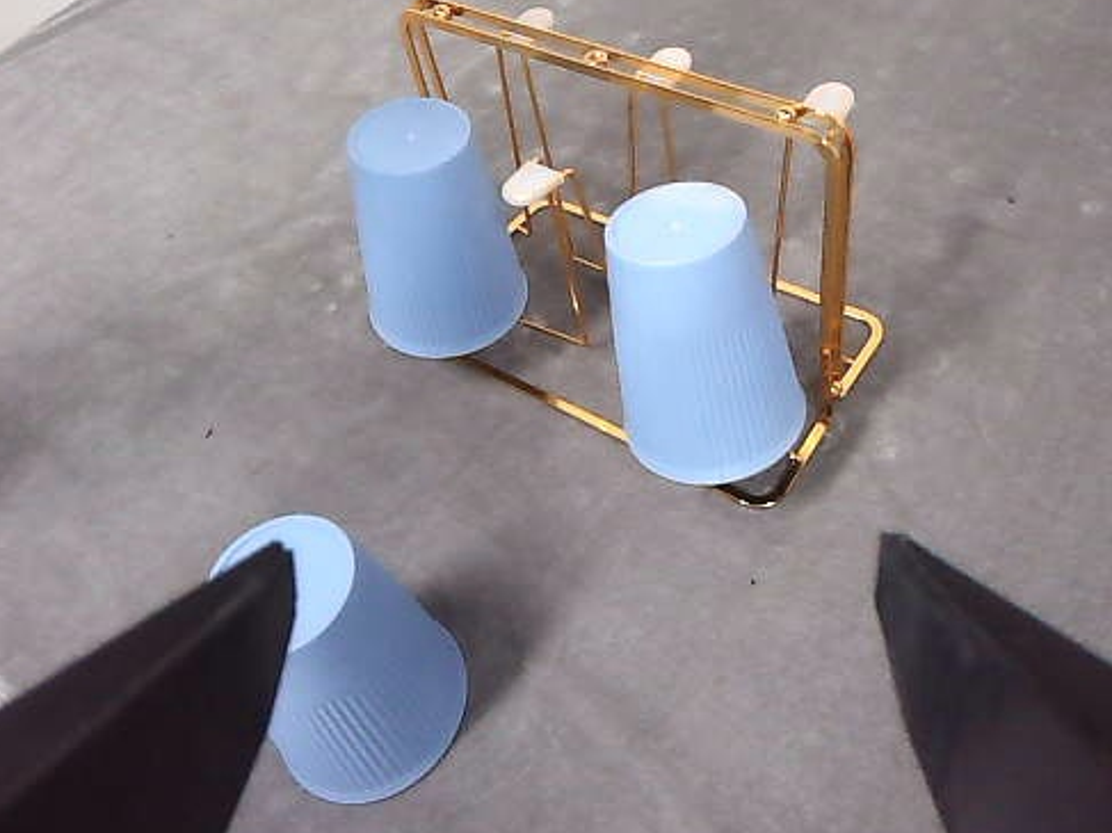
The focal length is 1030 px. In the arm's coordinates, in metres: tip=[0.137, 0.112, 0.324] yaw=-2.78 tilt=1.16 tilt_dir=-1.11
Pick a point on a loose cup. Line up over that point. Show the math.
Loose cup: pixel (350, 658)
Going straight down, the gripper lands: below the image
Gap right in the image ≈ -0.130 m
Gap up in the image ≈ 0.108 m
Image right, in the arm's axes = (cos(yaw), sin(yaw)) = (cos(-2.78), sin(-2.78)) = (-0.935, -0.354)
Image up, in the arm's axes = (-sin(yaw), cos(yaw)) = (0.354, -0.935)
Move = gap right * image right + gap up * image up = -0.130 * (-0.935, -0.354) + 0.108 * (0.354, -0.935) = (0.160, -0.055) m
Target = tip + move = (0.137, 0.112) + (0.160, -0.055) = (0.297, 0.057) m
Distance to move = sqrt(0.160^2 + (-0.055)^2) = 0.169 m
Already lined up (within 0.02 m)? 0.169 >= 0.02, so no
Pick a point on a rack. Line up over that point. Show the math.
Rack: pixel (624, 81)
Going straight down, the gripper lands: below the image
Gap right in the image ≈ -0.010 m
Gap up in the image ≈ 0.301 m
Image right, in the arm's axes = (cos(yaw), sin(yaw)) = (cos(-2.78), sin(-2.78)) = (-0.935, -0.354)
Image up, in the arm's axes = (-sin(yaw), cos(yaw)) = (0.354, -0.935)
Move = gap right * image right + gap up * image up = -0.010 * (-0.935, -0.354) + 0.301 * (0.354, -0.935) = (0.116, -0.278) m
Target = tip + move = (0.137, 0.112) + (0.116, -0.278) = (0.253, -0.166) m
Distance to move = sqrt(0.116^2 + (-0.278)^2) = 0.301 m
Already lined up (within 0.02 m)? 0.301 >= 0.02, so no
